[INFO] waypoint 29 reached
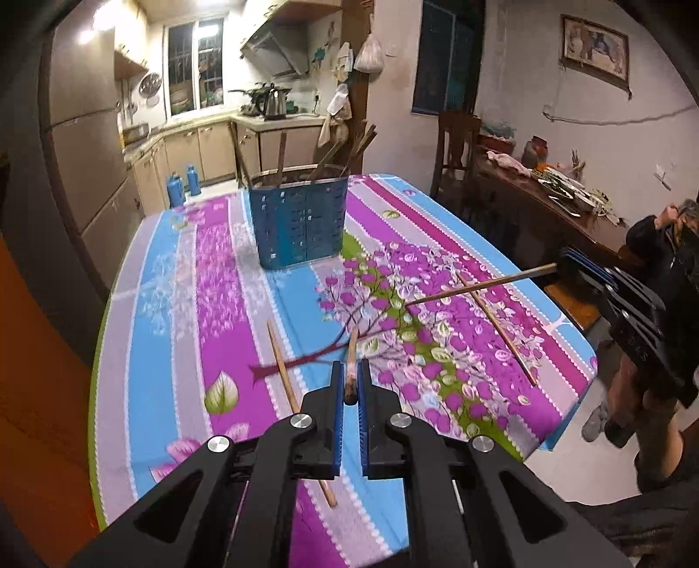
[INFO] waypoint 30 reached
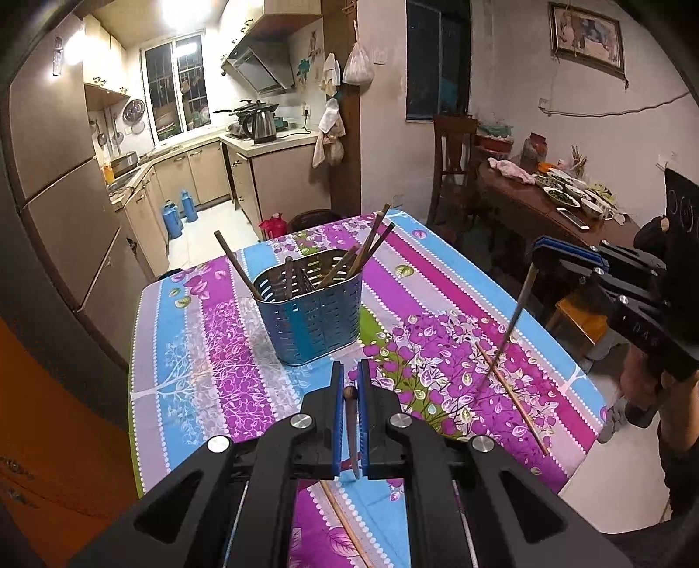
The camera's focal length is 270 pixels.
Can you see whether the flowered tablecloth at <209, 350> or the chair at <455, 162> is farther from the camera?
the chair
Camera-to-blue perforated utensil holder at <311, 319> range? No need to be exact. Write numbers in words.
thirty-six centimetres
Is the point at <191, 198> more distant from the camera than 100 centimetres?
yes
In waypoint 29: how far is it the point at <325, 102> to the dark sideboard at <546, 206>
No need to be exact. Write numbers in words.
one hundred sixty-four centimetres
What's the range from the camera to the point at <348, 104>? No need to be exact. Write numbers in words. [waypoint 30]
one hundred twenty-two centimetres
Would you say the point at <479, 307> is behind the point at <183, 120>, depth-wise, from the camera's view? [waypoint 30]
no
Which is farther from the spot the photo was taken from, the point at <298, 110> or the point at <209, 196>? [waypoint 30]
the point at <209, 196>
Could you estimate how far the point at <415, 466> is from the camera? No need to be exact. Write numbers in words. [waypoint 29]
six centimetres
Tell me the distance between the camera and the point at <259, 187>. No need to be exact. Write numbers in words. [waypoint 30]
one hundred fifty-two centimetres
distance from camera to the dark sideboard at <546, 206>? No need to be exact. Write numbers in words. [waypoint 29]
eighty centimetres
